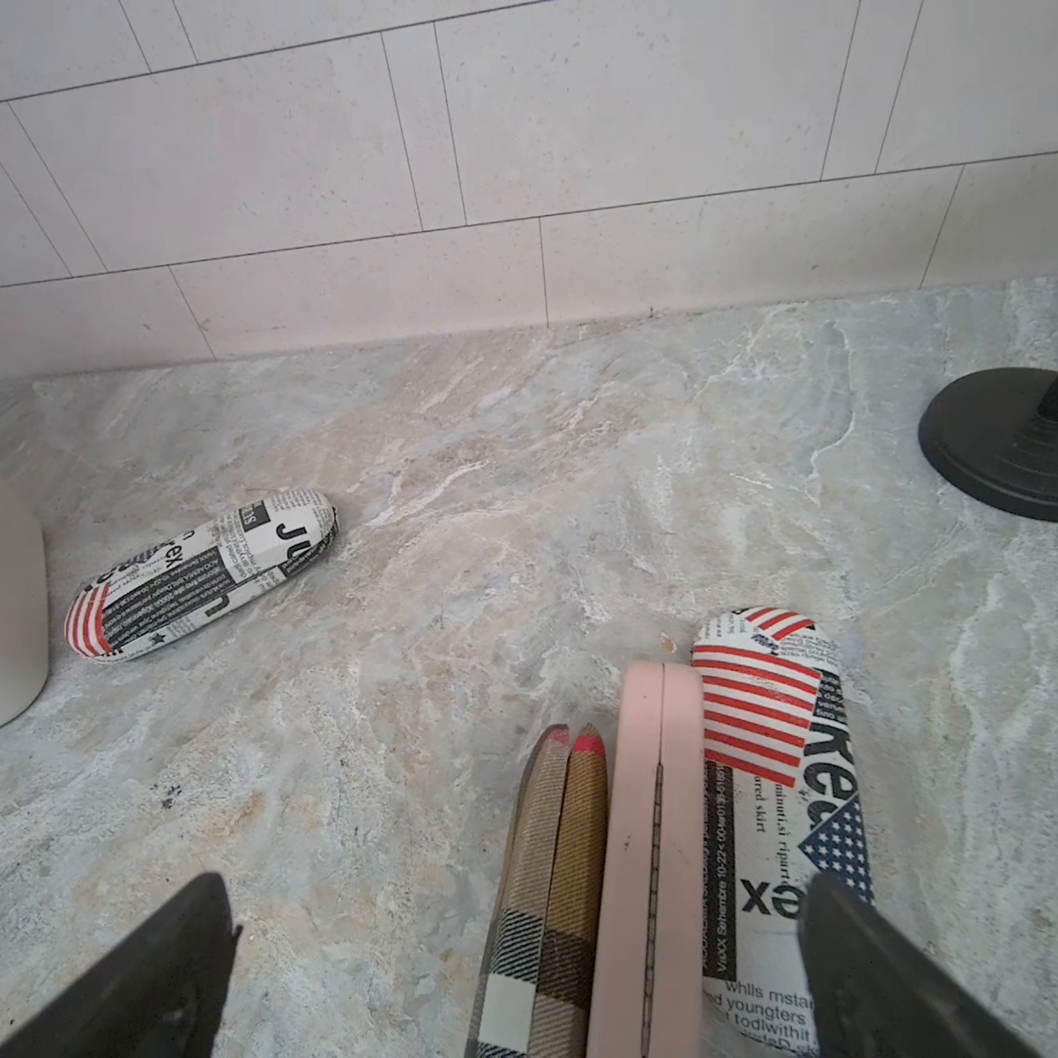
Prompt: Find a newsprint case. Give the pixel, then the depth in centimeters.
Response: (204,573), 34.3cm

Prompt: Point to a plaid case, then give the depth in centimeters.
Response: (538,880), 19.7cm

